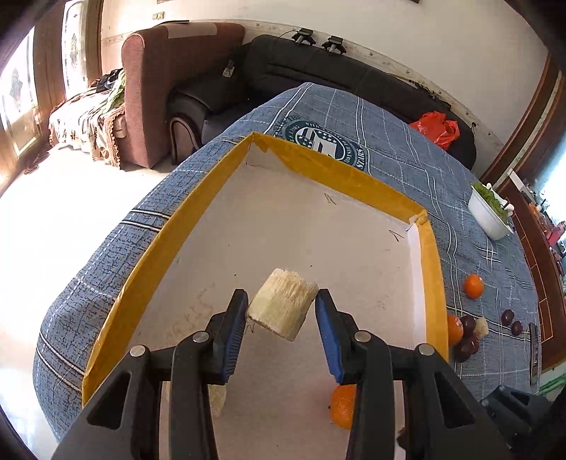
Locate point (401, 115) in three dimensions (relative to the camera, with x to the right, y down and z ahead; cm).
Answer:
(78.7, -81.0, 111.0)

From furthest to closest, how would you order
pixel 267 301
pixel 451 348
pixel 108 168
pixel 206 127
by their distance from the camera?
1. pixel 108 168
2. pixel 206 127
3. pixel 451 348
4. pixel 267 301

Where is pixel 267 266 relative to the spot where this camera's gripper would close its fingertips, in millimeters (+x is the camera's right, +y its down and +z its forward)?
(-11, -12, 44)

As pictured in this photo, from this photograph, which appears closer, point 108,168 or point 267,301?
point 267,301

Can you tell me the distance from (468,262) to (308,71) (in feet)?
4.591

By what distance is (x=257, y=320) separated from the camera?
0.094 metres

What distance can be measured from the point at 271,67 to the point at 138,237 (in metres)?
1.477

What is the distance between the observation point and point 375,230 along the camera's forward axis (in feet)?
0.769

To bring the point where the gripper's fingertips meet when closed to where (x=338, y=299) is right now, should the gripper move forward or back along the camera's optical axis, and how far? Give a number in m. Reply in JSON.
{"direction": "forward", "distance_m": 0.044}

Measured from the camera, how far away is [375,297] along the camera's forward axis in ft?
0.604

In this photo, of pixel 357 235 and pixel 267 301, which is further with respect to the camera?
pixel 357 235

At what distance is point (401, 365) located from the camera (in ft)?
0.200

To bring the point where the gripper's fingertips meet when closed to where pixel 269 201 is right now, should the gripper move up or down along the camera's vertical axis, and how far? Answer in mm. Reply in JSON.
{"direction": "up", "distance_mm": 72}

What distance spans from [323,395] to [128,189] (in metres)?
1.451

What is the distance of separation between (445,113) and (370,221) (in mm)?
1557

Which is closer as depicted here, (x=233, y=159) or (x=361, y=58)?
(x=233, y=159)

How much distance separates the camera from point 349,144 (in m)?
0.339

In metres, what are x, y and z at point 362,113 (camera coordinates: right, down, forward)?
(0.211, -0.329, 0.478)

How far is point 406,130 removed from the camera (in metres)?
0.509

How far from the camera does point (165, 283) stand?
5.44 inches

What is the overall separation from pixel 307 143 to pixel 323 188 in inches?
4.35

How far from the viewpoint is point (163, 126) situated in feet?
3.473

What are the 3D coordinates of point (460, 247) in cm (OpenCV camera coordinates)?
(27.7, 1.4, 25.5)

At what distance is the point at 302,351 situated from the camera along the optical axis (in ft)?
0.467

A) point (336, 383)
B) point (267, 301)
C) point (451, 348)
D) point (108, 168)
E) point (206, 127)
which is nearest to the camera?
point (267, 301)

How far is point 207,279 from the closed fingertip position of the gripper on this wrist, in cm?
6.0

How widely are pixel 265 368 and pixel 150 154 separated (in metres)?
1.411
